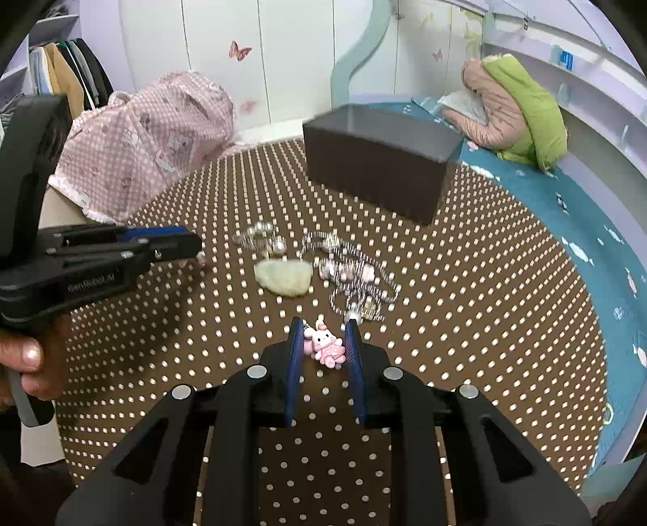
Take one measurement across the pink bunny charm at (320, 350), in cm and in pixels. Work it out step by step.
Actual size: about 1.8 cm
Edges: (313, 358), (334, 336)
Apparent size = sqrt((334 - 313)^2 + (358 - 336)^2) = 30 px
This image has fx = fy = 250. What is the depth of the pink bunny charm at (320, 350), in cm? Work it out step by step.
Depth = focal length * actual size / apparent size = 250 * 1.8 / 30 = 15.0 cm
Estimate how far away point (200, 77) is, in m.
0.795
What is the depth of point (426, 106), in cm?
124.9
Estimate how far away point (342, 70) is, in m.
1.110
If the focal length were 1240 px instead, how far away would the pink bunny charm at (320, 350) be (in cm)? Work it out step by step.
Depth = focal length * actual size / apparent size = 1240 * 1.8 / 30 = 74.4 cm
